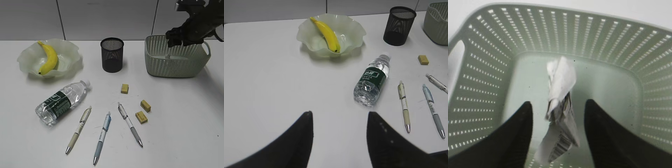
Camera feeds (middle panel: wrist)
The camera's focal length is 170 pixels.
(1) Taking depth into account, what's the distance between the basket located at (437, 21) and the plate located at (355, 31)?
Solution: 26.4 cm
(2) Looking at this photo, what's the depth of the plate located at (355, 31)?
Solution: 57.3 cm
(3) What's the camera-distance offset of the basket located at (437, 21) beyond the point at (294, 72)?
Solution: 7.9 cm
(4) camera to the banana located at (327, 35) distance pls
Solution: 54.3 cm
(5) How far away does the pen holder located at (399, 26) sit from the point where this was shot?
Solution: 53.7 cm
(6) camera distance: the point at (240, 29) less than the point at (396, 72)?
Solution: nope
